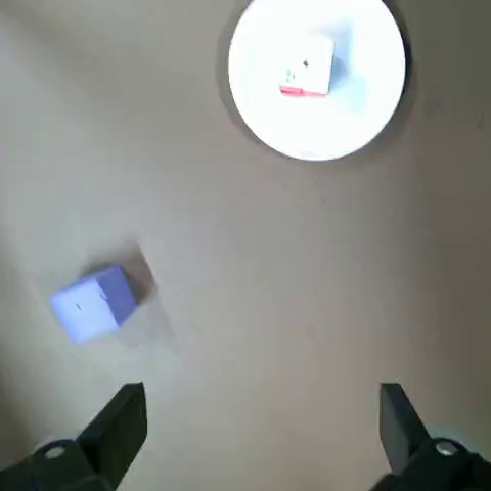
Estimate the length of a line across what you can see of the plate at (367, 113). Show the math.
Physical span: about 18.5 cm
Edge pixels: (229, 80), (405, 80)
Span in pixels = 405 - 229 = 176 px
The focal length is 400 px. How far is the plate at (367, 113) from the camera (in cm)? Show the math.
Depth = focal length * physical span / span in pixels = 400 * 18.5 / 176 = 42.0 cm
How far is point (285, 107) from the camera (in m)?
0.427
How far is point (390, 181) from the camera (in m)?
0.456
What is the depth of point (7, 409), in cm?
52.0
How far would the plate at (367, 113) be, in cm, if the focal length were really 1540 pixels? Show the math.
Depth = focal length * physical span / span in pixels = 1540 * 18.5 / 176 = 161.9 cm
